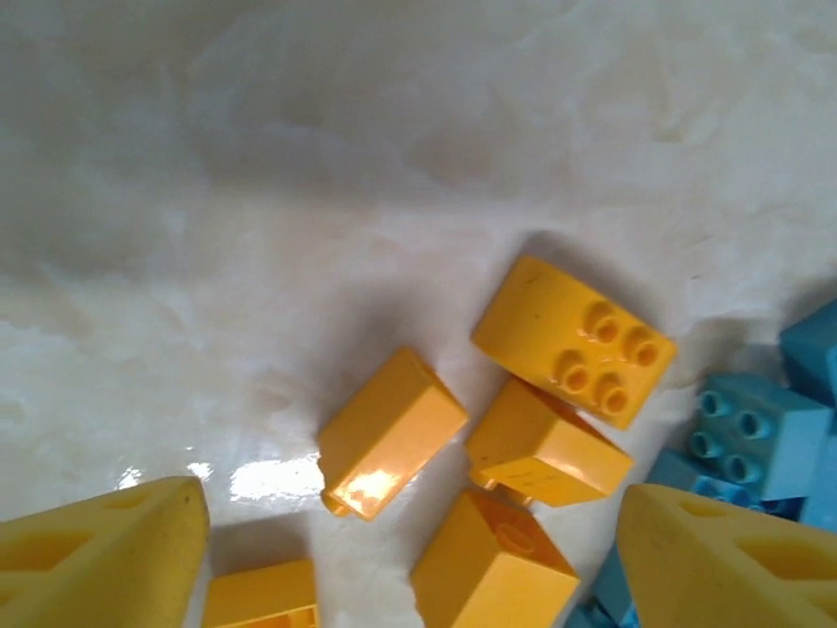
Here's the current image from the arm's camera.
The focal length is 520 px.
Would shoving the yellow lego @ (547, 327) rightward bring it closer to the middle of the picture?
No.
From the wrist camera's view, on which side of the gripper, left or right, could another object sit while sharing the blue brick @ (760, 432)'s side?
Right.
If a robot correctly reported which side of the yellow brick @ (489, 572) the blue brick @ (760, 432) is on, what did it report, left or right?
Right.
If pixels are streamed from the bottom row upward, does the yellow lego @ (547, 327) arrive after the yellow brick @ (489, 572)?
Yes.
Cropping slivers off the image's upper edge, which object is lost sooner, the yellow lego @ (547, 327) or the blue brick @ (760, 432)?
The yellow lego.
